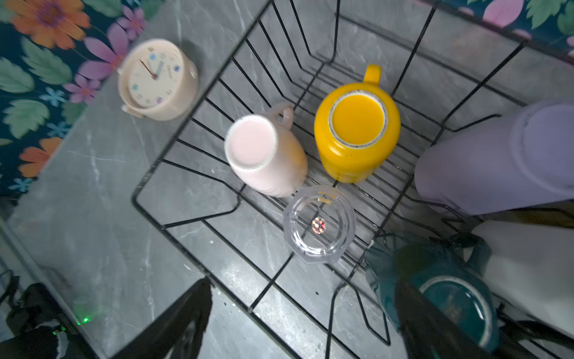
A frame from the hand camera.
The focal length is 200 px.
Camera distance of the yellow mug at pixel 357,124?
Roughly 180mm
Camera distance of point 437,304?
Roughly 136mm
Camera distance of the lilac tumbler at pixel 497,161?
Roughly 143mm
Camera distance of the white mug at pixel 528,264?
Roughly 164mm
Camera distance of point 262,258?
Roughly 296mm
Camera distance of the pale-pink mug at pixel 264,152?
Roughly 185mm
